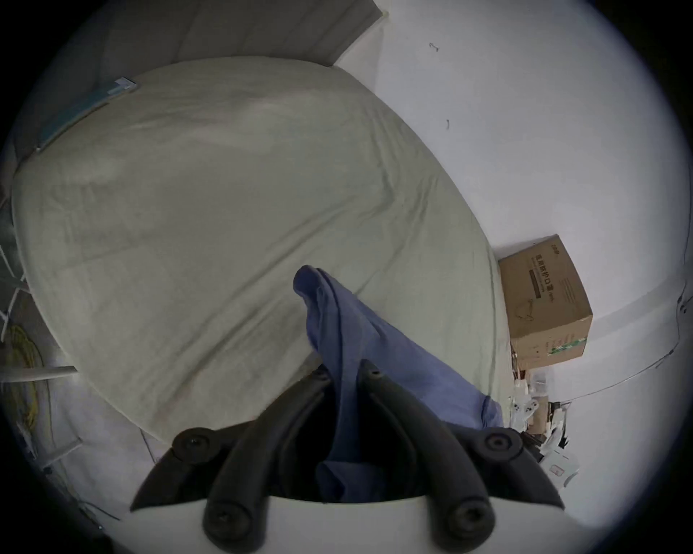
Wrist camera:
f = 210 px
Operator: what depth is the spot at pixel (514, 305) at
No need to be exact. Answer in a sentence.
Robot: It's roughly 0.90 m from the lens.
Operator: The spot at pixel (277, 350) or the spot at pixel (370, 270): which one is nearer the camera? Answer in a sentence.
Robot: The spot at pixel (277, 350) is nearer the lens.
Operator: Next: depth of the spot at pixel (275, 215) minus depth of the spot at pixel (179, 221). No need to be exact. Tell me briefly.
Robot: About 0.06 m further away.
